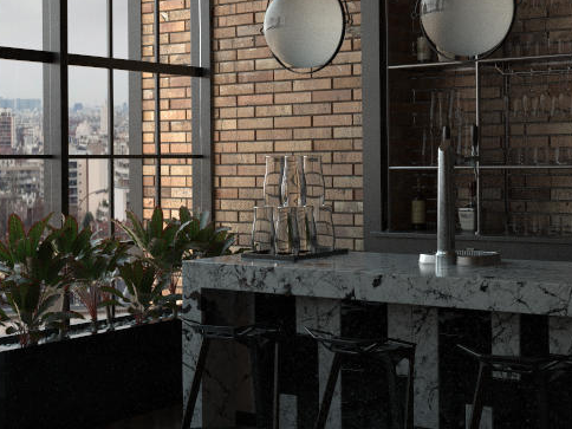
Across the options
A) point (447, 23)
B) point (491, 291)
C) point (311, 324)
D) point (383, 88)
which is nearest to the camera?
point (491, 291)

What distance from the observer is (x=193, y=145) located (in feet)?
21.7

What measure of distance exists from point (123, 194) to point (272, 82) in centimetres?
112

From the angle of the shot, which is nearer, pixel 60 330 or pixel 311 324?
pixel 311 324

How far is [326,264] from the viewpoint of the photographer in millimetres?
4032

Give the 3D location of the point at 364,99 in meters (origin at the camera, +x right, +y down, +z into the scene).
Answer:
(0.45, -0.66, 5.95)

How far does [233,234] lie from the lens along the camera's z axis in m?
6.34

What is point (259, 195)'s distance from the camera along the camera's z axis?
21.2 feet

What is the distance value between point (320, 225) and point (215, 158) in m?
2.32

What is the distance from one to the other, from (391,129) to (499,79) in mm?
675

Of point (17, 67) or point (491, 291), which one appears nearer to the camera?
point (491, 291)

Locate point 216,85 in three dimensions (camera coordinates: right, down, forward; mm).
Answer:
(-439, -819, 6630)

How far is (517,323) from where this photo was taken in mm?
3602

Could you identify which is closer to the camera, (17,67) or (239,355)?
(239,355)

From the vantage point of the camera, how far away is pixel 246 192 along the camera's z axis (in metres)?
6.51

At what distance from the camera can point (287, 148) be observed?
20.7ft

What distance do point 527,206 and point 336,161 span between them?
1122mm

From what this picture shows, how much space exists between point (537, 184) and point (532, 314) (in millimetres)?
2346

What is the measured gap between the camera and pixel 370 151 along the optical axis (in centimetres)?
594

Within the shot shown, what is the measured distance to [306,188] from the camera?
433 centimetres

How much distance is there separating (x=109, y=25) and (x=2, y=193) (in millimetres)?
1203

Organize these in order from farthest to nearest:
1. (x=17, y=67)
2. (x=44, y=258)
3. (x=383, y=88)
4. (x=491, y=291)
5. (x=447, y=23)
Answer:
1. (x=383, y=88)
2. (x=17, y=67)
3. (x=44, y=258)
4. (x=447, y=23)
5. (x=491, y=291)

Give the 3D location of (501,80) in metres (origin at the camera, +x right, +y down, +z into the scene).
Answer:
(1.21, -0.75, 5.84)
